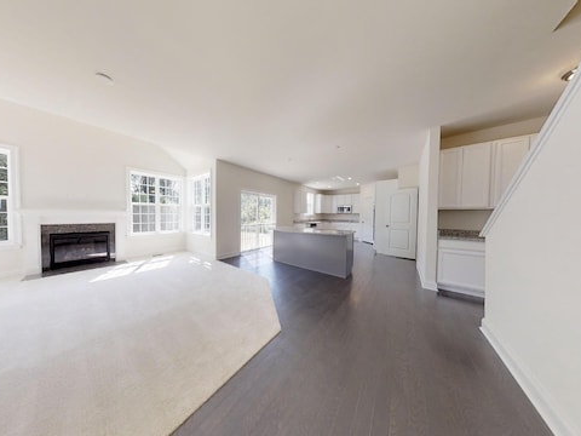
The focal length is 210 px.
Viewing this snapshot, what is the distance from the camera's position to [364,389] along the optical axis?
63.1 inches

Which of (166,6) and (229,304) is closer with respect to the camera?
(166,6)

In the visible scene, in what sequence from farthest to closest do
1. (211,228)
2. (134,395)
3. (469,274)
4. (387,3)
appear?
(211,228) → (469,274) → (387,3) → (134,395)

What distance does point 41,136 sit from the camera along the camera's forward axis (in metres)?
3.32

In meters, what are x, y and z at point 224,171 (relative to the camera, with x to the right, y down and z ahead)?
(-1.85, -1.20, 5.23)

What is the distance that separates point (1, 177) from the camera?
302 centimetres

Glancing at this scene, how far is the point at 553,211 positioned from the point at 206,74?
9.78 ft

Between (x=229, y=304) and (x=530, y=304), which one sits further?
(x=229, y=304)

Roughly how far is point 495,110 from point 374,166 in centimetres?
289

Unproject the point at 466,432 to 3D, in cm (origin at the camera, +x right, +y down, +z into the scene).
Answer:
(96, 123, 138)

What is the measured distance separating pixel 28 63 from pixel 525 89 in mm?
5438

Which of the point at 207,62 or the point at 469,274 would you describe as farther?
the point at 469,274

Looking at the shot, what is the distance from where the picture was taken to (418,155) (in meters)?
5.41

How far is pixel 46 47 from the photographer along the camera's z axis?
1.57 m

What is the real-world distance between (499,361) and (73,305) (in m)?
4.59

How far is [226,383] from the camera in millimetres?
1480

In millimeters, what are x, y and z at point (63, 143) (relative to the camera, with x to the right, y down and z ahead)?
(-4712, -1515, 3563)

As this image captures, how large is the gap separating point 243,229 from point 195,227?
4.75ft

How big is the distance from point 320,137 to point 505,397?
3.65 m

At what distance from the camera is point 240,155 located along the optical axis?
4824 millimetres

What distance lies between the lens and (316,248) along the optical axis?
4593 millimetres

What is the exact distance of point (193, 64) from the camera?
1.93m

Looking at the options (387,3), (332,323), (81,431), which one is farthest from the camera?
(332,323)
